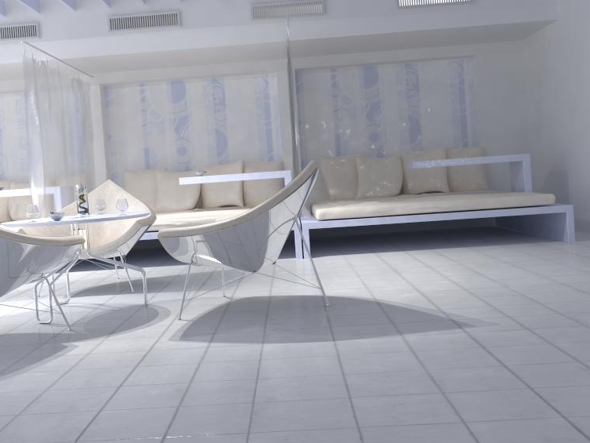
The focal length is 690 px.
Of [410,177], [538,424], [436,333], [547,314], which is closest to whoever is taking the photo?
[538,424]

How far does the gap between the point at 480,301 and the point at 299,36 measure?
12.9 feet

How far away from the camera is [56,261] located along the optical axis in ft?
10.7

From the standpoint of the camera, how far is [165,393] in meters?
2.27

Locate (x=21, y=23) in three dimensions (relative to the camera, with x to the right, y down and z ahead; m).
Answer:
(-2.69, -1.95, 6.65)

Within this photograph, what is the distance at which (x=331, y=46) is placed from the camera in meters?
7.16

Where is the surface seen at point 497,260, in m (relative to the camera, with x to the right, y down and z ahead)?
(1.41, 0.27, 4.95)

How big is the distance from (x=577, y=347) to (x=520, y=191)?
4349mm

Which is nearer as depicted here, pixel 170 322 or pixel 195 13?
pixel 170 322

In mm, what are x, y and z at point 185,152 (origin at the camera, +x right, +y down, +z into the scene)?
(-1264, -795, 7931)

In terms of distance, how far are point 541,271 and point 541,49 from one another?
3.64 metres

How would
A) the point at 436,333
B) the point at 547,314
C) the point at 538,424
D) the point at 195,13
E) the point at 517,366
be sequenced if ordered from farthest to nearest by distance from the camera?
the point at 195,13
the point at 547,314
the point at 436,333
the point at 517,366
the point at 538,424

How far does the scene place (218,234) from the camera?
3.31 metres

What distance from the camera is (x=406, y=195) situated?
24.3ft

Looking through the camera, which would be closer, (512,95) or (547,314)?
(547,314)

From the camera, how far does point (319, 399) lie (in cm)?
213

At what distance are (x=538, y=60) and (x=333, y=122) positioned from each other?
2234mm

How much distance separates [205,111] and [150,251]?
5.74 feet

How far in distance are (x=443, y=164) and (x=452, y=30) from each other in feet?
4.46

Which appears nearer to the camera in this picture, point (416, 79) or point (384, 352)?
point (384, 352)

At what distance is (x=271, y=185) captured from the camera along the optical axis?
7.61 meters

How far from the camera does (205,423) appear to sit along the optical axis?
77.5 inches

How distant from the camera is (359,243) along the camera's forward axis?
677cm
